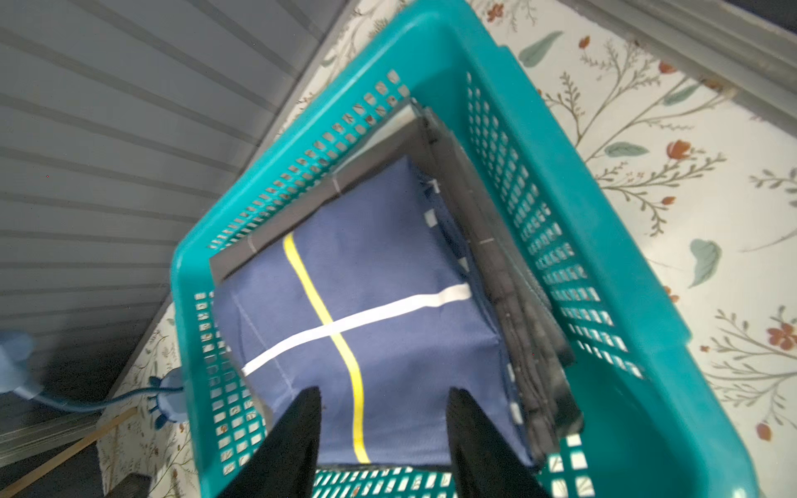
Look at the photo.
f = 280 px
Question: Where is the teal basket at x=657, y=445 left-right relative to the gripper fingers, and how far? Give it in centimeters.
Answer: right 10.8 cm

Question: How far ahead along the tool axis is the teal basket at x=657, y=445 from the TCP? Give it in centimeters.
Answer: 0.6 cm

